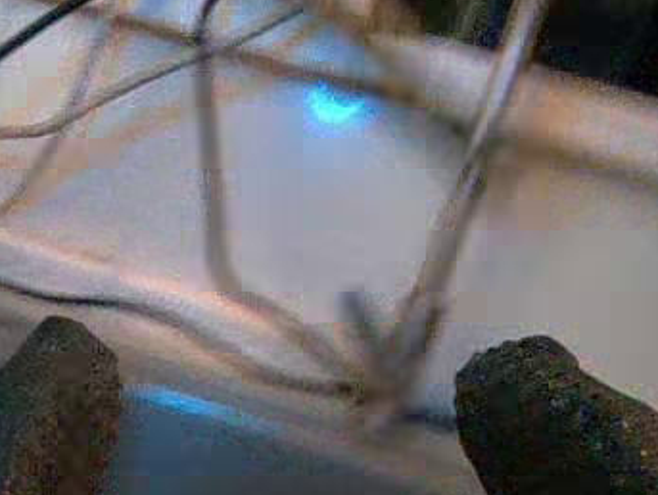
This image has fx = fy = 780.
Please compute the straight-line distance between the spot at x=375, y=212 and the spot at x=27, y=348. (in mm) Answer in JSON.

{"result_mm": 419}

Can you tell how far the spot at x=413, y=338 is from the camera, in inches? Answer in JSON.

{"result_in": 18}

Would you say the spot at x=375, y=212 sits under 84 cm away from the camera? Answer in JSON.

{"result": true}

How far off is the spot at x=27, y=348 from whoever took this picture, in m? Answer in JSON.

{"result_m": 0.09}

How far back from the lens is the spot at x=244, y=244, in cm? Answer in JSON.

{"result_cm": 51}

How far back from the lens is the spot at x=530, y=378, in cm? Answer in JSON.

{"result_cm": 9}

